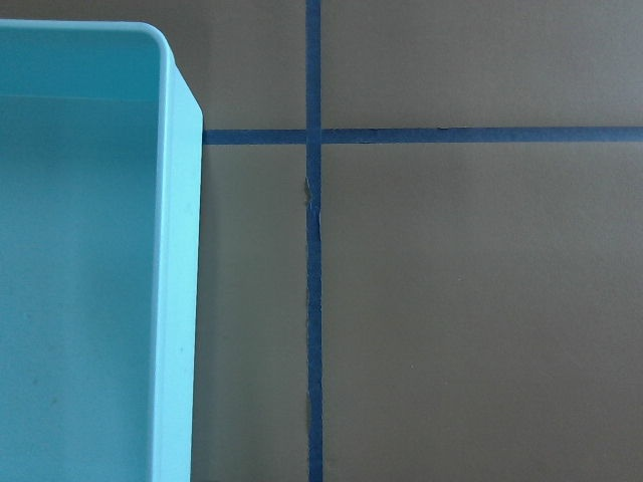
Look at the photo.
How long would a straight line from the surface at (528,413) to the surface at (23,238) be? Answer in a sentence. That's roughly 375mm.
Say whether the surface at (528,413) is located less than 100mm from the camera that shot this. Answer yes or no. No
distance from the surface at (317,64) to the surface at (113,416)? Tell me briefly. Around 284mm, point to point.
Next, the distance between the surface at (48,223) and the surface at (6,330). Tell me briefly. Looks like 81mm.
